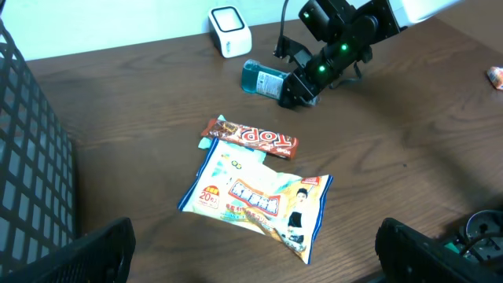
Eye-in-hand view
**Say the depth of the snack bag at (269, 201). Give it in cm.**
39.9

**Is the snack bag at (269, 201) on the gripper's right or left side?**
right

